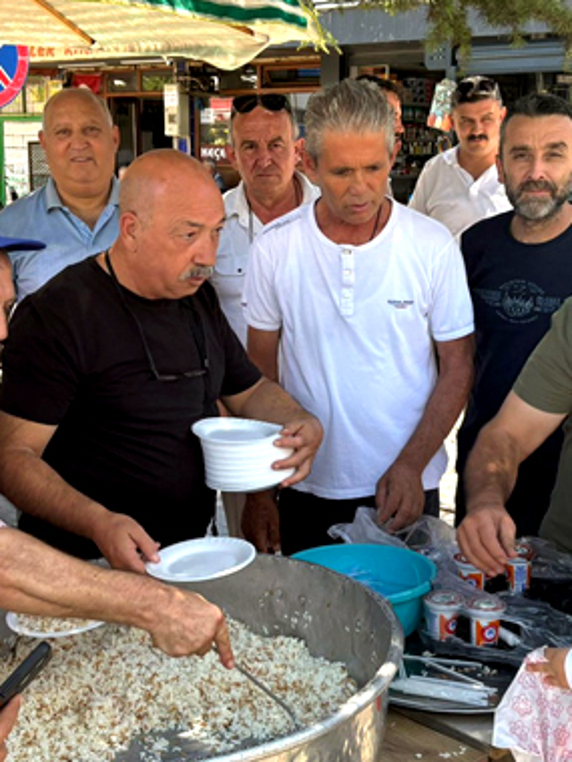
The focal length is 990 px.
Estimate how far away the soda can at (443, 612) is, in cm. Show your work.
Edges: (443, 590), (443, 640)
Actual size: about 9.6 cm
Size in the image = 640 - 590 = 50 px
Depth = focal length * actual size / size in the image = 990 * 9.6 / 50 = 190.1 cm
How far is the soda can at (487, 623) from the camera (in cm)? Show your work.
Edges: (485, 593), (485, 647)
Actual size: about 10.0 cm
Size in the image = 647 - 593 = 54 px
Depth = focal length * actual size / size in the image = 990 * 10.0 / 54 = 183.3 cm
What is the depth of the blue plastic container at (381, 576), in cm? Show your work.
Edges: (298, 552), (413, 632)
Actual size: about 29.6 cm
Size in the image = sqrt((413 - 298)^2 + (632 - 552)^2) = 140 px
Depth = focal length * actual size / size in the image = 990 * 29.6 / 140 = 209.3 cm
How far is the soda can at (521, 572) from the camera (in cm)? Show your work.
Edges: (520, 544), (518, 594)
Actual size: about 10.6 cm
Size in the image = sqrt((520 - 518)^2 + (594 - 544)^2) = 50 px
Depth = focal length * actual size / size in the image = 990 * 10.6 / 50 = 209.9 cm
